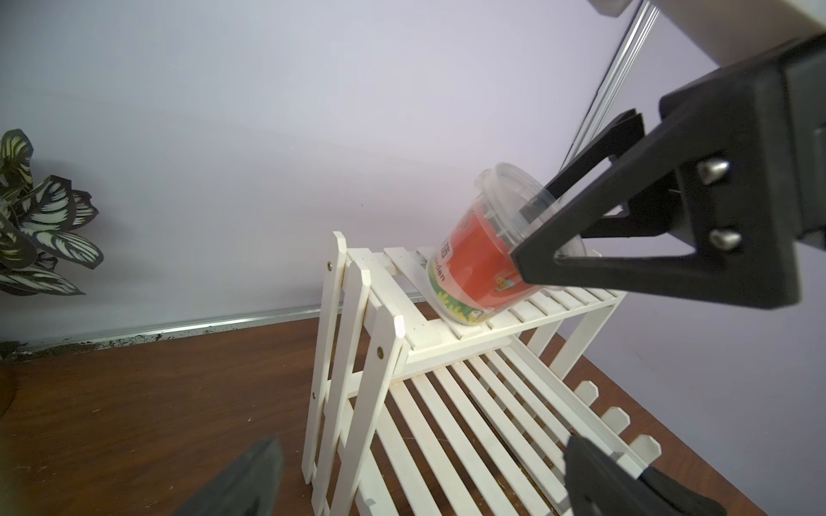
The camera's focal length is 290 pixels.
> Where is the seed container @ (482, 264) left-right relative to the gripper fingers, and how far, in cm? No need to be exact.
3 cm right
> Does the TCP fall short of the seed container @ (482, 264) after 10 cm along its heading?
No
